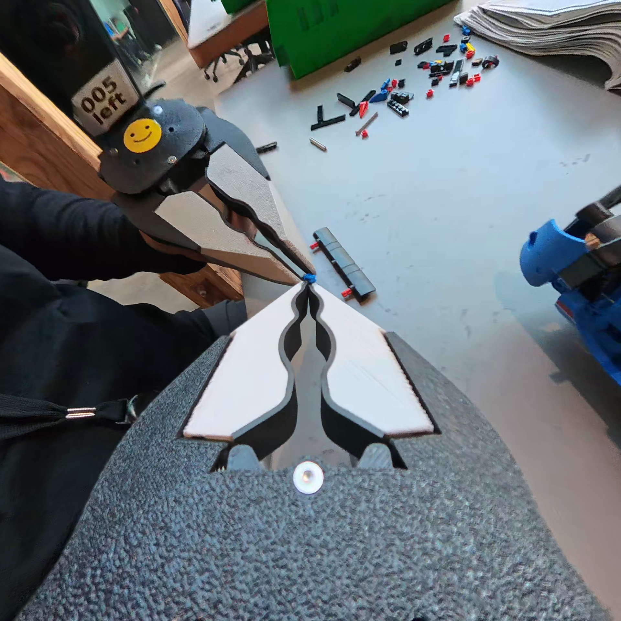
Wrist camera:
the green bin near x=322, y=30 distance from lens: 40.0cm.
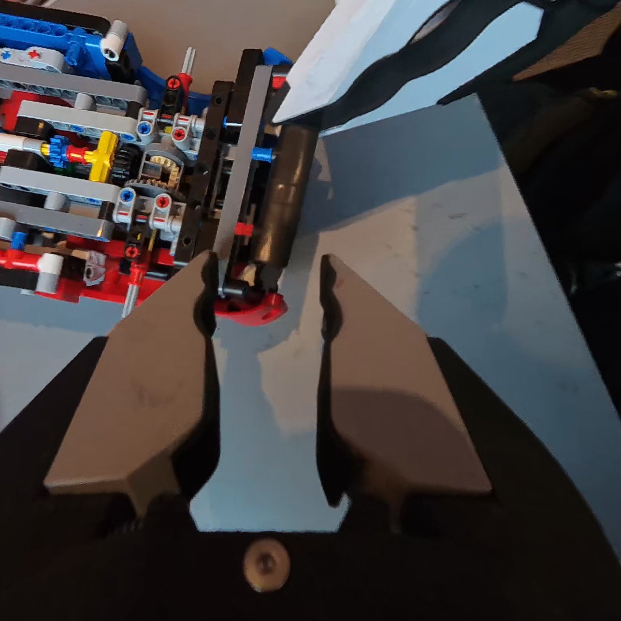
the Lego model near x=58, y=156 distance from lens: 15.6cm.
